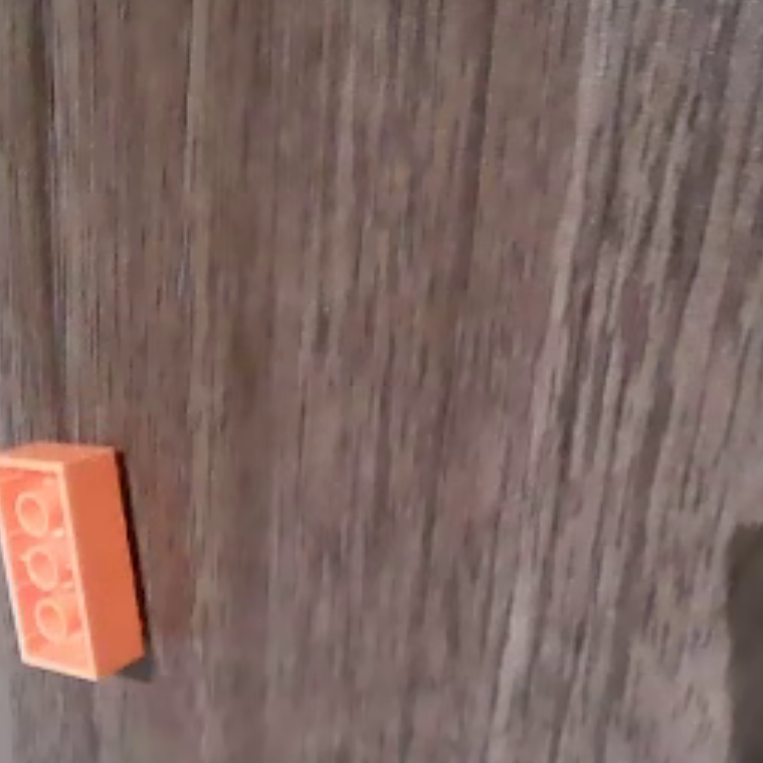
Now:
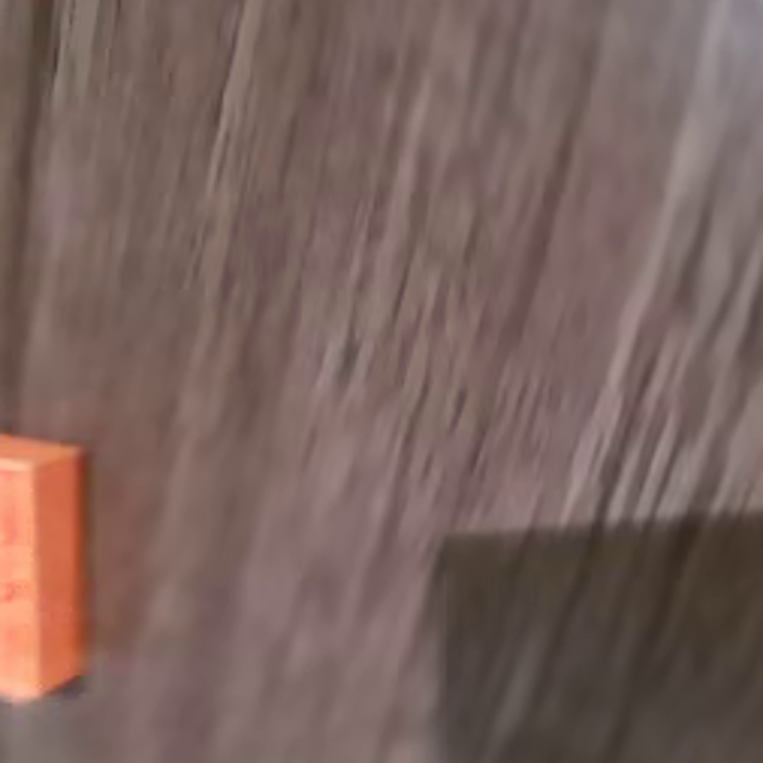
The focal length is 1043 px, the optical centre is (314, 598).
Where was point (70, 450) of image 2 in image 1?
[107, 451]
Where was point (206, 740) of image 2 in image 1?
[257, 710]
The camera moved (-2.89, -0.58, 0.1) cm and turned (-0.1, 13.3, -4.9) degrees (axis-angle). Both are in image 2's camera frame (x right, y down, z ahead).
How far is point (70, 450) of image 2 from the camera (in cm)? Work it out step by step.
In image 1: (107, 451)
Lens distortion: small
With the camera's turn undone = (107, 451) rotated by (0.1, -13.3, 4.9) degrees = (-147, 408)
Disparity in x = -147 - 70 = -217 px
Pixels from centre = -147 - 314 = -461 px
Depth = (focal length × move right - pixels from centre × move ahead) / disparity = (1043 × (-2.89) - (-461) × 0.1) / (-217) = (-3014.27 - (-46.1)) / (-217) = -2968.17 / (-217) = 13.7 cm
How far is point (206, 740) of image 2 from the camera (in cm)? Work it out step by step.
In image 1: (257, 710)
Lens distortion: small
With the camera's turn undone = (257, 710) rotated by (0.1, -13.3, 4.9) degrees = (-3, 697)
Disparity in x = -3 - 206 = -209 px
Pixels from centre = -3 - 314 = -317 px
Depth = (focal length × move right - pixels from centre × move ahead) / disparity = (1043 × (-2.89) - (-317) × 0.1) / (-209) = (-3014.27 - (-31.7)) / (-209) = -2982.57 / (-209) = 14.3 cm
